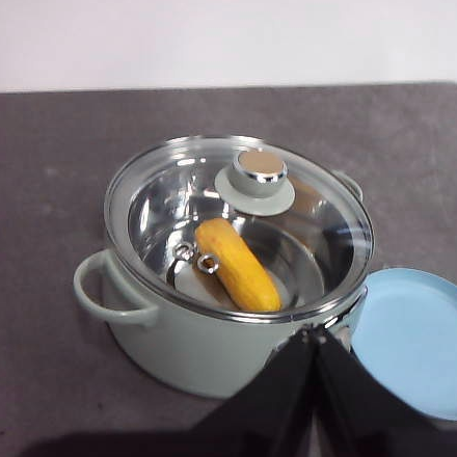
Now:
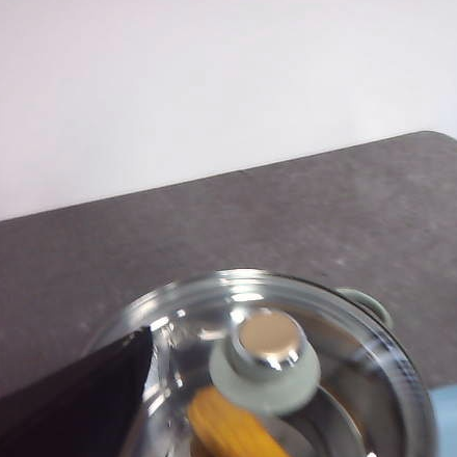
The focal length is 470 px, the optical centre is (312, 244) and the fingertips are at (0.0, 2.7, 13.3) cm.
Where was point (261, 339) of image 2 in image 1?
[255, 165]
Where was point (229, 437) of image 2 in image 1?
[222, 247]
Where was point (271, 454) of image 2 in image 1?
[251, 263]
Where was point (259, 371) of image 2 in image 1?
[249, 183]
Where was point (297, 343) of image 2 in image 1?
[280, 172]
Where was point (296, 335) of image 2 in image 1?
[280, 169]
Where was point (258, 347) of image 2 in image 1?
[251, 168]
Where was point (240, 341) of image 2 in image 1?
[238, 161]
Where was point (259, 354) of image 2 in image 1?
[251, 172]
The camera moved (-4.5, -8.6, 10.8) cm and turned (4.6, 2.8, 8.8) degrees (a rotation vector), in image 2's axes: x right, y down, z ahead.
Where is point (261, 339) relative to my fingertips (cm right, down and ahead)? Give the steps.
Same point in image 1: (255, 165)
Lens distortion: small
With the camera's turn undone = (255, 165) rotated by (-4.6, -2.8, -8.8) degrees = (224, 214)
Parallax in y = 214 - 339 = -125 px
Pixels from centre = 214 - 244 = -30 px
Depth = (focal length × move down - pixels from centre × move ahead) / parallax = (470 × (-8.6) - (-30) × 10.8) / (-125) = (-4042 - (-324)) / (-125) = -3718 / (-125) = 29.7 cm
Right of the camera = (x - centre x) × depth / focal length = (261 - 312) × 29.7 / 470 = -3.2 cm
Down from the camera = (y - centre y) × depth / focal length = (339 - 244) × 29.7 / 470 = 6.0 cm
Offset = (right, down, depth) - fingertips = (-3.2, 6.0, 29.7) - (0.0, 2.7, 13.3) = (-3.2, 3.3, 16.4) cm
Between the fingers? no
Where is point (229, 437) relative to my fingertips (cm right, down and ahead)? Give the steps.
Same point in image 1: (222, 247)
Lens distortion: small
With the camera's turn undone = (222, 247) rotated by (-4.6, -2.8, -8.8) degrees = (202, 301)
Parallax in y = 301 - 437 = -136 px
Pixels from centre = 301 - 244 = 57 px
Depth = (focal length × move down - pixels from centre × move ahead) / parallax = (470 × (-8.6) - 57 × 10.8) / (-136) = (-4042 - 615.6) / (-136) = -4657.6 / (-136) = 34.2 cm
Right of the camera = (x - centre x) × depth / focal length = (229 - 312) × 34.2 / 470 = -6.0 cm
Down from the camera = (y - centre y) × depth / focal length = (437 - 244) × 34.2 / 470 = 14.0 cm
Offset = (right, down, depth) - fingertips = (-6.0, 14.0, 34.2) - (0.0, 2.7, 13.3) = (-6.0, 11.3, 20.9) cm
Between the fingers? no
